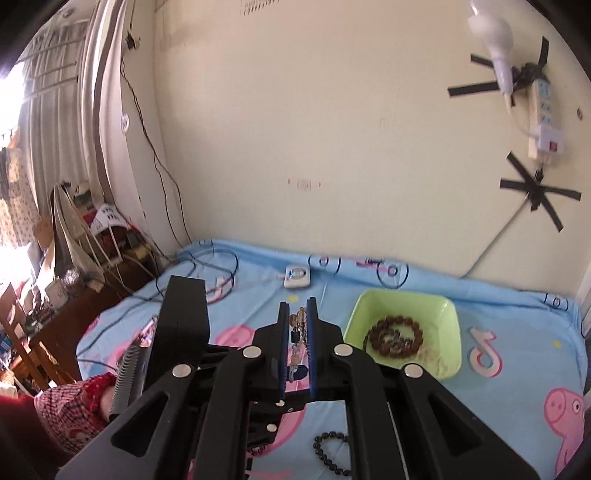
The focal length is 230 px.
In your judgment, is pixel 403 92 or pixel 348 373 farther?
pixel 403 92

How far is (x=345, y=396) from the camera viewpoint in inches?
2.64

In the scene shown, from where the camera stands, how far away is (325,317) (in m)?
0.416

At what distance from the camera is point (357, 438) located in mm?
43

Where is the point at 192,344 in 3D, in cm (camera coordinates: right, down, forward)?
(-5.3, 4.7, 9.9)

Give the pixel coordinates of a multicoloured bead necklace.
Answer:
(298, 325)

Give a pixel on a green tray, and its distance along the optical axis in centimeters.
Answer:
(449, 314), 30.5 centimeters

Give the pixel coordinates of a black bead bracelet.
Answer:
(332, 454)

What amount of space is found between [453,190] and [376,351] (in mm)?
318

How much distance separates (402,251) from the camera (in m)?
0.448

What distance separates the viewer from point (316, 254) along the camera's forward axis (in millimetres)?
557

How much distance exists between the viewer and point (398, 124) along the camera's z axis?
33.6 centimetres

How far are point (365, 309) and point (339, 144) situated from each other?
1.055 feet

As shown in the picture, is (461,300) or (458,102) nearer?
(458,102)

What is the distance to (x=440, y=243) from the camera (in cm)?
39.4

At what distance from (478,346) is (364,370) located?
1.225 ft

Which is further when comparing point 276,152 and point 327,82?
point 276,152

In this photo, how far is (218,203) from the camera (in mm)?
668

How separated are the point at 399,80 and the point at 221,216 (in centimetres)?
61.7

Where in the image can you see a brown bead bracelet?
(393,336)

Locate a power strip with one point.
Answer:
(541, 111)

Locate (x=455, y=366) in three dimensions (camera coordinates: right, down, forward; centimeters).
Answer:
(20.5, 14.8, 21.2)
